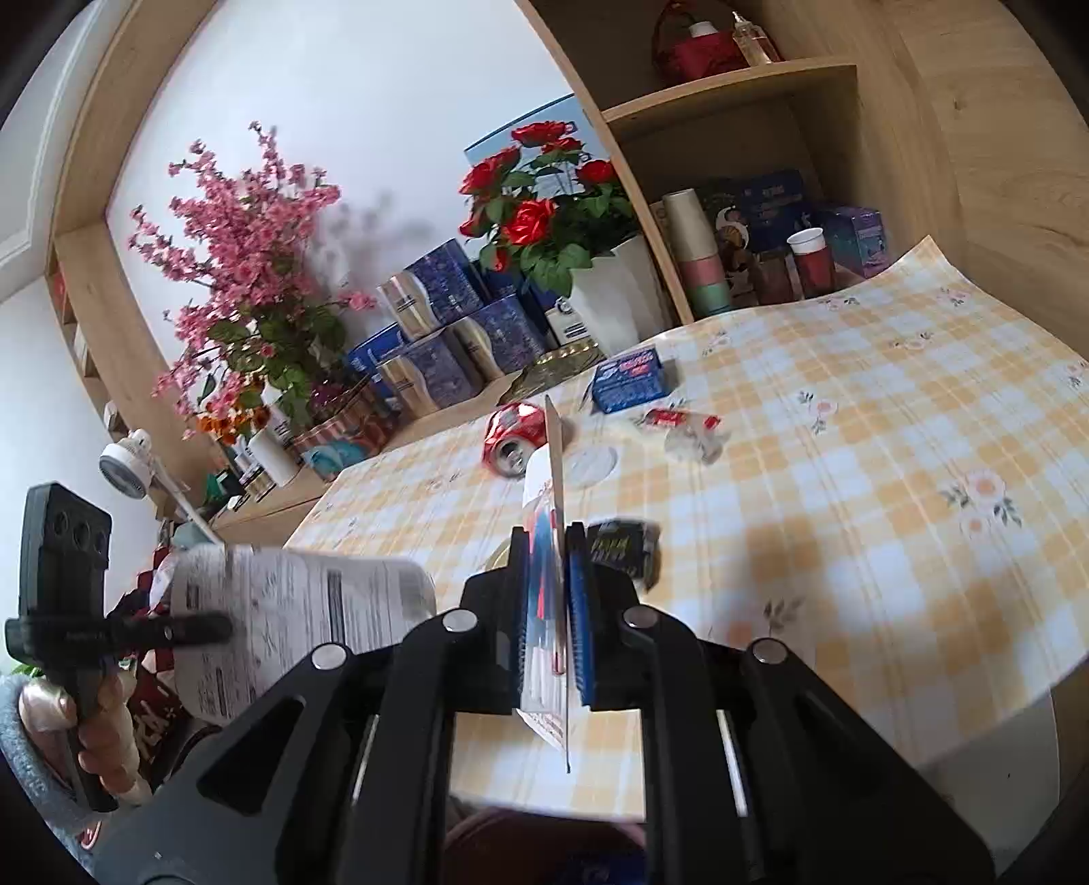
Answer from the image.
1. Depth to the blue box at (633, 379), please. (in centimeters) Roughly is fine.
47 centimeters
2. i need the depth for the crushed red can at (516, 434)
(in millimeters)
457 millimeters
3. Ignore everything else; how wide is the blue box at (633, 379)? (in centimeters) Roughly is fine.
9 centimeters
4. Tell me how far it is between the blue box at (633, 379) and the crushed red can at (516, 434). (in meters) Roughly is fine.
0.15 meters
